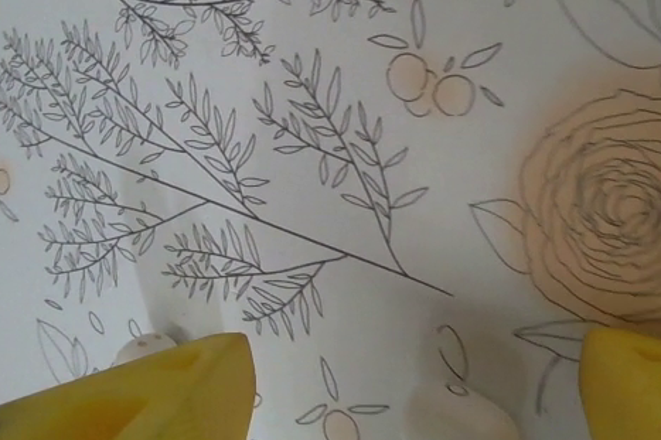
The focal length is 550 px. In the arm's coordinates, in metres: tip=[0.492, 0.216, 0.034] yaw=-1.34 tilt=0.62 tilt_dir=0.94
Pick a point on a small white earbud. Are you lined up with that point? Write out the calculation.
Small white earbud: at (460, 439)
Where the gripper would land if it went straight down: (451, 330)
Gap right in the picture ≈ 0.002 m
Gap up in the picture ≈ -0.022 m
Picture right, in the arm's axes = (cos(yaw), sin(yaw)) = (cos(-1.34), sin(-1.34)) = (0.229, -0.973)
Picture up, in the arm's axes = (-sin(yaw), cos(yaw)) = (0.973, 0.229)
Move = gap right × picture right + gap up × picture up = 0.002 × (0.229, -0.973) + (-0.022) × (0.973, 0.229) = (-0.021, -0.007) m
Goal = tip + move = (0.492, 0.216) + (-0.021, -0.007) = (0.471, 0.209) m
Length of the move = √((-0.021)² + (-0.007)²) = 0.022 m
Lined up (within 0.02 m)? 0.022 ≥ 0.02, so no
